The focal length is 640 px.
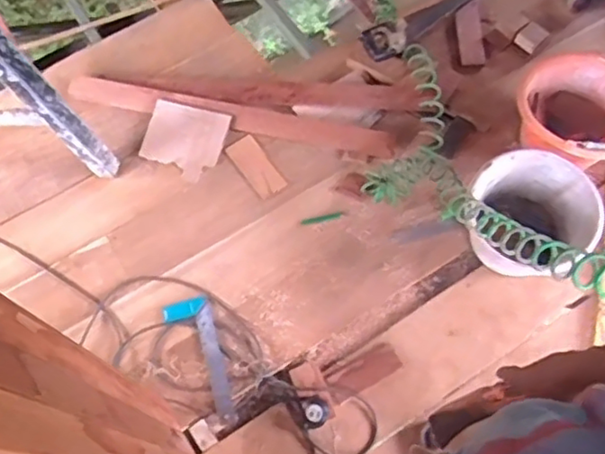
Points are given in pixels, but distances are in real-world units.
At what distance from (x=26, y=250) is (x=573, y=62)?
139.7 centimetres

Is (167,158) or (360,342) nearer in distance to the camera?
(360,342)

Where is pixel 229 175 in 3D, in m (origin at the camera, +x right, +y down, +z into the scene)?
(-0.192, -0.135, 1.662)

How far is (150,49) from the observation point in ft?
5.782

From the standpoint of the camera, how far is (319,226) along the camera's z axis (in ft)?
5.116

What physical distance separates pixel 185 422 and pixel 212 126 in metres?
0.758

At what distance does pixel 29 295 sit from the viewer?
4.933 ft

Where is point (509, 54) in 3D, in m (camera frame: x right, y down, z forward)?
(0.555, -0.463, 1.732)

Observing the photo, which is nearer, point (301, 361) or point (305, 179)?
point (301, 361)

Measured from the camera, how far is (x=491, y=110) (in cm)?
166.7

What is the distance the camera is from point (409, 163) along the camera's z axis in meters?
1.572

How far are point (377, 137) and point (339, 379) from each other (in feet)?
2.058

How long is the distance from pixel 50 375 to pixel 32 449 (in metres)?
0.192

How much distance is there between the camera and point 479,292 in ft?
4.914

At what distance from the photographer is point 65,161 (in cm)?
169.4

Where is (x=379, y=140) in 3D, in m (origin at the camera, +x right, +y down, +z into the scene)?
(0.199, -0.225, 1.655)

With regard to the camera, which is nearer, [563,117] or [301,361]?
[301,361]

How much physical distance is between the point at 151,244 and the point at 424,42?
0.934 m

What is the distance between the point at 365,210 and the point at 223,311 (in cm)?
42.8

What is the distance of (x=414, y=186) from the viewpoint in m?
1.582

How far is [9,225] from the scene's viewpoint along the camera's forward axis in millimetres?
1622
